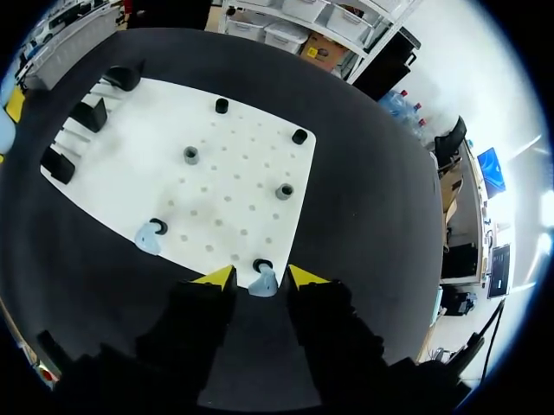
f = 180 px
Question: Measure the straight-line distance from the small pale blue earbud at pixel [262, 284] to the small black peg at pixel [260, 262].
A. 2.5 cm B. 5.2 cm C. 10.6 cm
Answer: A

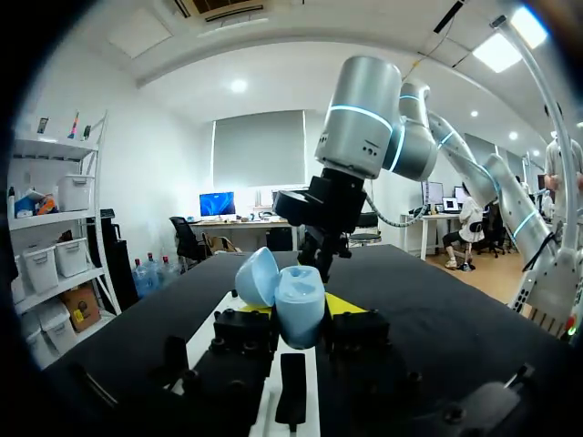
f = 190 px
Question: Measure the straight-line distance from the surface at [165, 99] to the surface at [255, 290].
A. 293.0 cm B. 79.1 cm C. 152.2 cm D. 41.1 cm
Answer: A

